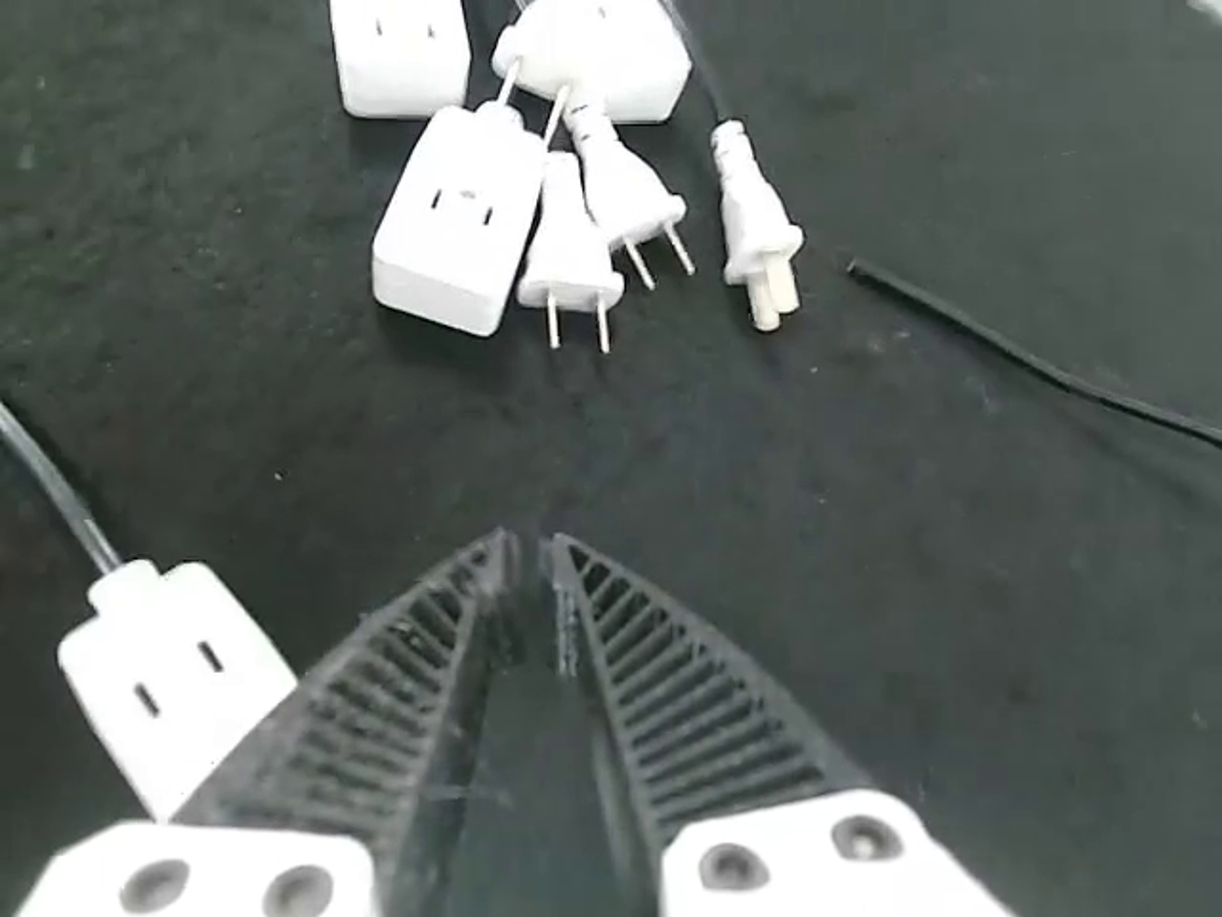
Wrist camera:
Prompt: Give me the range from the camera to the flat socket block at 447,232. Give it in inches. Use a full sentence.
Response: Looking through the camera, the flat socket block at 447,232 is about 7.5 inches away.

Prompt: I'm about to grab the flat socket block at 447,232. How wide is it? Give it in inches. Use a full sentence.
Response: Measured across, the flat socket block at 447,232 comes to 1.2 inches.

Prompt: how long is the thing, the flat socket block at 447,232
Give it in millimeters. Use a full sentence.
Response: The actual length of the flat socket block at 447,232 is close to 56 millimeters.

